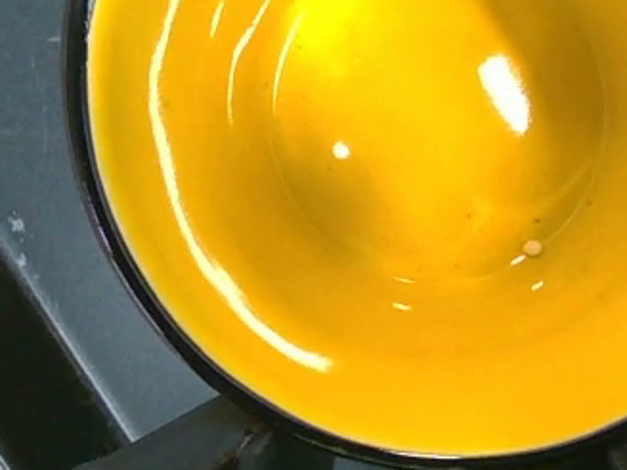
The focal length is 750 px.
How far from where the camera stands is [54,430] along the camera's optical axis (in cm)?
17.3

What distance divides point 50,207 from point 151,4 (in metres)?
0.095

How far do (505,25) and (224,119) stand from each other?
4.5 cm

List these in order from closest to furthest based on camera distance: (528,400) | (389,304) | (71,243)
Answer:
1. (528,400)
2. (389,304)
3. (71,243)

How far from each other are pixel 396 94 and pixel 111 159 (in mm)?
47

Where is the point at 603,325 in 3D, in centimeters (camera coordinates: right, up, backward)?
(3.8, -1.2, -9.3)

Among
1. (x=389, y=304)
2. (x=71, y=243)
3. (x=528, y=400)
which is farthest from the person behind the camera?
(x=71, y=243)

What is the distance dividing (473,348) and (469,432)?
1.5 cm

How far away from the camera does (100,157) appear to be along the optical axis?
9.0 cm

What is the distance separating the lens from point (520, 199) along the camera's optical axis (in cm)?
11.6

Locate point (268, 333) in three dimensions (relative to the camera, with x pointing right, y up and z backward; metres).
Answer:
(-0.005, -0.012, -0.094)

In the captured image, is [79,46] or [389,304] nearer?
[79,46]

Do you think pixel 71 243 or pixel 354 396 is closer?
pixel 354 396

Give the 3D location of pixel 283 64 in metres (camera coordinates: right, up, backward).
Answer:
(-0.004, 0.026, -0.118)

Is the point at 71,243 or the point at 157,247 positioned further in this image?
the point at 71,243

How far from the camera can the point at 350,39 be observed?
11.7cm

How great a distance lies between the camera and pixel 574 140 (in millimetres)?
114

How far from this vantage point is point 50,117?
17.4cm

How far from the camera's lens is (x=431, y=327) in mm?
105

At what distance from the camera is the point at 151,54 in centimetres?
9.4

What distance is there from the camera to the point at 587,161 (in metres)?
0.114
